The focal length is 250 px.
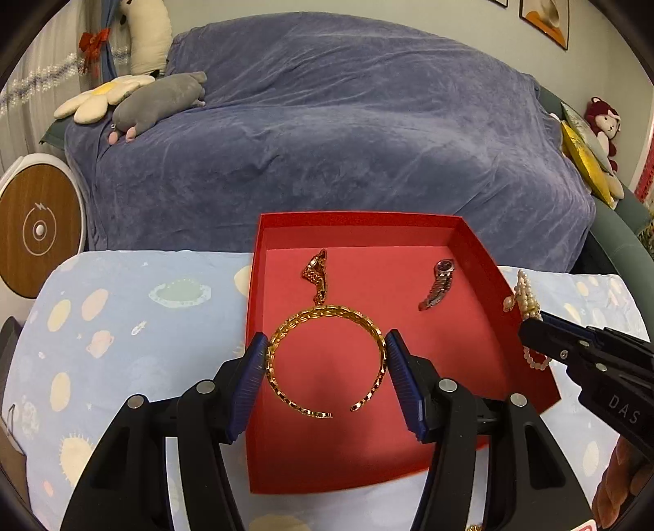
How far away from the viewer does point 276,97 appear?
0.800m

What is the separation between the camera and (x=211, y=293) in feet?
0.774

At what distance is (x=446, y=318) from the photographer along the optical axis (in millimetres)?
236

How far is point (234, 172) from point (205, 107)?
469 mm

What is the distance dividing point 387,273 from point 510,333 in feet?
0.487

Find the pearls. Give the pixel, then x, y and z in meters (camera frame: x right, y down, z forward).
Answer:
(525, 294), at (0.131, 0.013, 0.132)

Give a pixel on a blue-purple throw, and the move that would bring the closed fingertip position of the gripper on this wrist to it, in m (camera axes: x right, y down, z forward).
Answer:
(347, 123), offset (0.054, -0.474, 0.509)

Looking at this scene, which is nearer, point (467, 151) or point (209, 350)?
point (209, 350)

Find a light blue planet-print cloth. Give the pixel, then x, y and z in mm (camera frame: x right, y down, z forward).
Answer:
(122, 327), at (-213, 55, 194)

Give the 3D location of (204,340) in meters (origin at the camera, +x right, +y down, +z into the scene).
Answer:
(-0.111, 0.058, 0.202)

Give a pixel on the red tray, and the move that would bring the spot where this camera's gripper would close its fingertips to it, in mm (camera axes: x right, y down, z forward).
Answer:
[482,253], offset (173, -58, 117)

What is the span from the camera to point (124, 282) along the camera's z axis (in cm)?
23.3

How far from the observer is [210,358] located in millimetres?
191

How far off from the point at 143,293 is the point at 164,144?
62.2 cm

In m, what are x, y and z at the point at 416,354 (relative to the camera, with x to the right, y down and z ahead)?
(0.078, 0.071, 0.209)

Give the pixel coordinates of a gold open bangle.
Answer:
(327, 317)

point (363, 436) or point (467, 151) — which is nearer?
point (363, 436)

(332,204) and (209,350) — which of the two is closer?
(209,350)

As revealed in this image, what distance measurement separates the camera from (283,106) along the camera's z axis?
770mm

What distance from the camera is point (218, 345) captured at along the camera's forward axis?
0.656 ft

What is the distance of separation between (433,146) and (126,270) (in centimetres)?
76.1

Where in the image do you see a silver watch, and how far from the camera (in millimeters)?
[439, 284], 259 millimeters

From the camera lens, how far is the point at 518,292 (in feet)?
0.449
